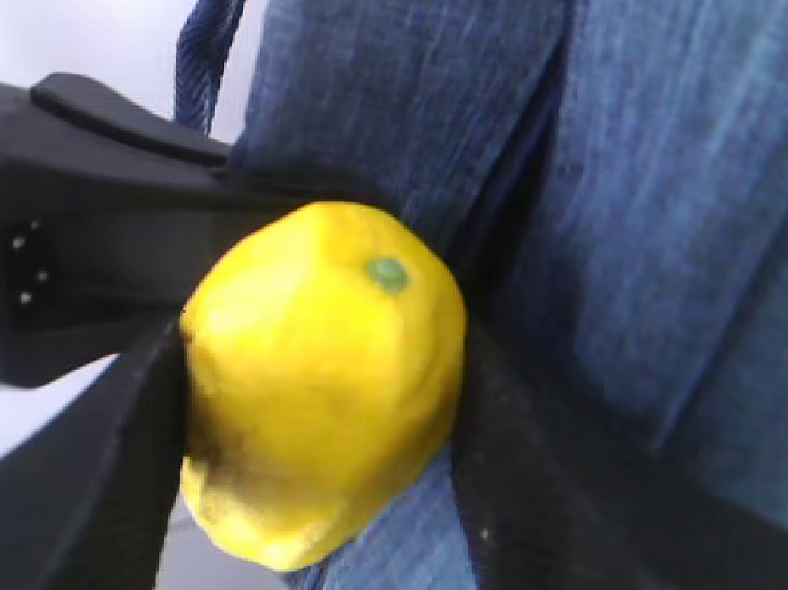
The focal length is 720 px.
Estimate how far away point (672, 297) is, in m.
0.093
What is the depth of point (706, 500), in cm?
6.9
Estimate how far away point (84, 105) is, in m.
0.148
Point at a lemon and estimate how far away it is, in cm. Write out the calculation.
Position in the image: (320, 398)
Edge pixels: (321, 558), (325, 201)
Size in the image = √((325 − 321)² + (558 − 201)²) = 357 px
Physical size ≈ 5.4 cm
Distance = focal length × physical size ÷ size in the image = 720 × 5.4 ÷ 357 = 10.9 cm
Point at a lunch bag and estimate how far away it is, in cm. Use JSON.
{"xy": [616, 133], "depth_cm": 10.2}
